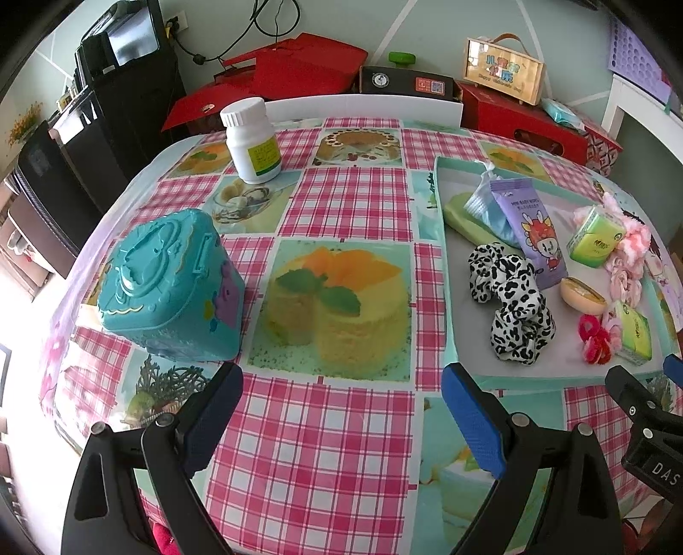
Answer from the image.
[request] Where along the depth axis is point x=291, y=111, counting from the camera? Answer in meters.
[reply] Depth: 0.420 meters.
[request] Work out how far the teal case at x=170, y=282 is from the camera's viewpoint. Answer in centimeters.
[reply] Around 10.7 centimeters.
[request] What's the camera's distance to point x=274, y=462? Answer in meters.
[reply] Its depth is about 0.132 meters.
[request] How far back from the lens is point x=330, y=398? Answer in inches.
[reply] 6.1 inches.
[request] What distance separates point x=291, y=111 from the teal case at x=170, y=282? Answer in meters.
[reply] approx 0.473 meters
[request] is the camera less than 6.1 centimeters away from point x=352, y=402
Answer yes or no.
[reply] No
